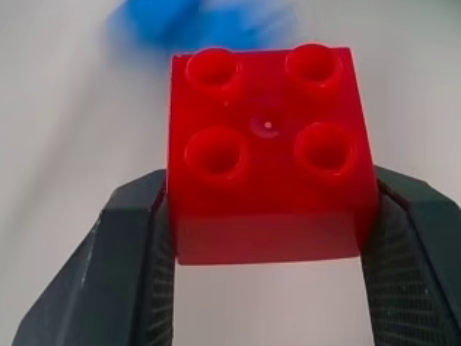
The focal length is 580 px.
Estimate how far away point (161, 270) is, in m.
0.073
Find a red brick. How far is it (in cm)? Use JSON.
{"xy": [270, 152], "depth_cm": 8.6}
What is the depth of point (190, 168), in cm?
8.5
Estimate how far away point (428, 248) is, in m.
0.068
